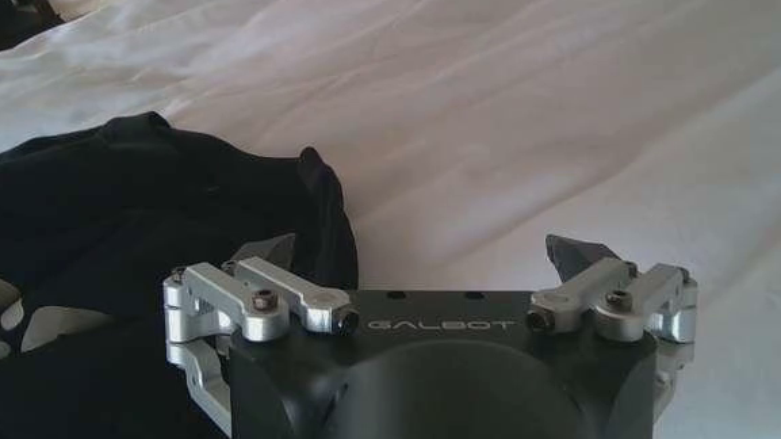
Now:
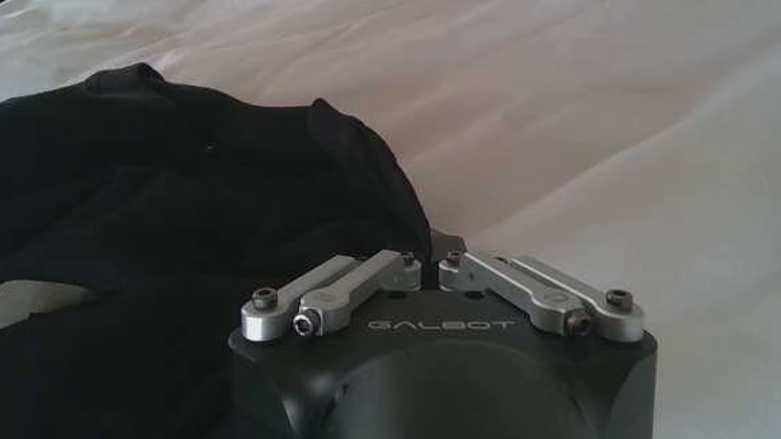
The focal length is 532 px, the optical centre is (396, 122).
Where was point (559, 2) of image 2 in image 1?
[525, 61]
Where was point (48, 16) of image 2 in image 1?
[64, 60]
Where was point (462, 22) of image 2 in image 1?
[438, 78]
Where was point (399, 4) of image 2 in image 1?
[384, 59]
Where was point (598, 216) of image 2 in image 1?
[539, 259]
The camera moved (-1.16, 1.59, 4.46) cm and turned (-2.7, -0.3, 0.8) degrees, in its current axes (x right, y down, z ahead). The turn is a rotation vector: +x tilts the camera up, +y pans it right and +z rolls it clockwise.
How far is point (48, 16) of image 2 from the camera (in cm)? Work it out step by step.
In image 1: (64, 60)
Lens distortion: small
With the camera's turn undone = (64, 60) rotated by (2.7, 0.3, -0.8) degrees = (65, 39)
Shift in y = 39 − 16 = 23 px
Pixels from centre = 39 − 122 = -83 px
Depth = (focal length × move down − pixels from centre × move ahead) ÷ shift = (532 × 1.59 − (-83) × 4.46) ÷ 23 = (845.88 − (-370.18)) ÷ 23 = 1216.06 ÷ 23 = 52.9 cm
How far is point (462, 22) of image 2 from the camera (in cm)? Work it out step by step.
In image 1: (438, 78)
Lens distortion: small
With the camera's turn undone = (438, 78) rotated by (2.7, 0.3, -0.8) degrees = (440, 52)
Shift in y = 52 − 22 = 30 px
Pixels from centre = 52 − 122 = -70 px
Depth = (focal length × move down − pixels from centre × move ahead) ÷ shift = (532 × 1.59 − (-70) × 4.46) ÷ 30 = (845.88 − (-312.2)) ÷ 30 = 1158.08 ÷ 30 = 38.6 cm
